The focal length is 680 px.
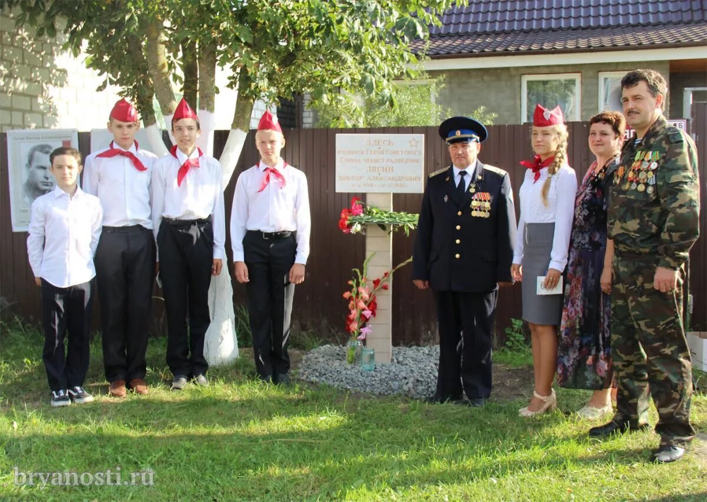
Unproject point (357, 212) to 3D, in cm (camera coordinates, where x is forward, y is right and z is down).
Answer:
(541, 4, -30)

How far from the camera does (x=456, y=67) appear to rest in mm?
10883

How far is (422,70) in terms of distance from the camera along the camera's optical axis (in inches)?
419

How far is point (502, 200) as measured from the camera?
4477 mm

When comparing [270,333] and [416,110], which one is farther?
[416,110]

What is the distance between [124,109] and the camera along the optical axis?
4715 mm

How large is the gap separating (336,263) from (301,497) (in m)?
3.37

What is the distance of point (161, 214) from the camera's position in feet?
15.7

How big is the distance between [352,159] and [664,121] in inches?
103

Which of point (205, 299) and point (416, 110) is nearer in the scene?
point (205, 299)

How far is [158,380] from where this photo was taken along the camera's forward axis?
200 inches

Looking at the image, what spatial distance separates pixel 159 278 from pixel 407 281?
234cm

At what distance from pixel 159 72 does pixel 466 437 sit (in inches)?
151

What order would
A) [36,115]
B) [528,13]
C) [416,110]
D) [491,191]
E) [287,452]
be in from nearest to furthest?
[287,452]
[491,191]
[36,115]
[416,110]
[528,13]

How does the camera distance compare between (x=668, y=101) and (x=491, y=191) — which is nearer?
(x=491, y=191)

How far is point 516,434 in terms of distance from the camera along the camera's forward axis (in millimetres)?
3912

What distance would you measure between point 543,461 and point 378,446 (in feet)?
2.91

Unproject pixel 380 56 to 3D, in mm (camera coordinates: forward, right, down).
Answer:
(5789, 229, -1655)

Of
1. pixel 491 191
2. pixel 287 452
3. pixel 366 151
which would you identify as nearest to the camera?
pixel 287 452

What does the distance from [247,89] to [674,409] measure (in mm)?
3885

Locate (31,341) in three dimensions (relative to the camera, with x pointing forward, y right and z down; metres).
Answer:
(6.35, -3.01, 0.85)

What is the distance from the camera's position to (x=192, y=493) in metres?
3.24

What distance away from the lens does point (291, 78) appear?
5.71 metres
